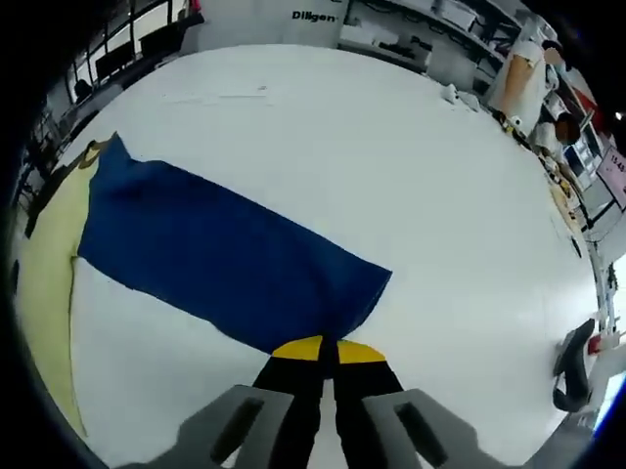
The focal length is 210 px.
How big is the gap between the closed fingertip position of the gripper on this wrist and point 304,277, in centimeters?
4.2

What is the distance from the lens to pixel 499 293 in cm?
16.2

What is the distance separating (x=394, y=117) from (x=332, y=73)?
0.686 ft

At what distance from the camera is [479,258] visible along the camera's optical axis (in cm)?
17.6

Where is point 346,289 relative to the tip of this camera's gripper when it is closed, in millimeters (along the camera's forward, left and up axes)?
(1, -3, 27)

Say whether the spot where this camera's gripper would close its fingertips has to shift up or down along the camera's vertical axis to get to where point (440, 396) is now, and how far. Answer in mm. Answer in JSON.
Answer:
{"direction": "down", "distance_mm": 66}

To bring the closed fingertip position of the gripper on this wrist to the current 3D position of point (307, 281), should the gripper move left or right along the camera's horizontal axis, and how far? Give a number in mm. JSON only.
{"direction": "left", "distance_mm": 22}

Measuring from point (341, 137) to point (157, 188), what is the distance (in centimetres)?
20.2

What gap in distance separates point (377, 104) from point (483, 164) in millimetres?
225

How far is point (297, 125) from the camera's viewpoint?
21.7 centimetres

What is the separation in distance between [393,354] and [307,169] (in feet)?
0.567

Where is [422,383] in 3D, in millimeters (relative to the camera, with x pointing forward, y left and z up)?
(117, -73, -104)

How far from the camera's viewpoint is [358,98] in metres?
0.285

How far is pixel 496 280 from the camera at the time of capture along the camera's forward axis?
168mm

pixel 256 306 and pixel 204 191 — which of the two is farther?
pixel 204 191

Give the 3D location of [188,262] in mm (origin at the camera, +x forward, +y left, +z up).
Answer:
(119, 94, -12)

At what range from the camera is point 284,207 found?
0.162 meters

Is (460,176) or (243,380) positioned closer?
(243,380)

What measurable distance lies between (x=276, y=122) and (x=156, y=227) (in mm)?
180

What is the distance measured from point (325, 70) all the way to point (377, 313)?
0.490 meters

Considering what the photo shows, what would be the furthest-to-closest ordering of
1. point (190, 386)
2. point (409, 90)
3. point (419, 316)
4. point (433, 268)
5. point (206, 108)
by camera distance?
point (409, 90) > point (206, 108) > point (433, 268) > point (419, 316) > point (190, 386)

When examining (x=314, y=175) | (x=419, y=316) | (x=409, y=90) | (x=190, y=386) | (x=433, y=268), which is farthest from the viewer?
(x=409, y=90)

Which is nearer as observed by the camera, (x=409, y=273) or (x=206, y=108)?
(x=409, y=273)

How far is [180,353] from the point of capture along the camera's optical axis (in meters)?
0.101

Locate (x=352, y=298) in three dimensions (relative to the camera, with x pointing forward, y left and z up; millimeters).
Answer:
(126, -17, -34)

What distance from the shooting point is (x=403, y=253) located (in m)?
0.162

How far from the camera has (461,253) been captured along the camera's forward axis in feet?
0.569
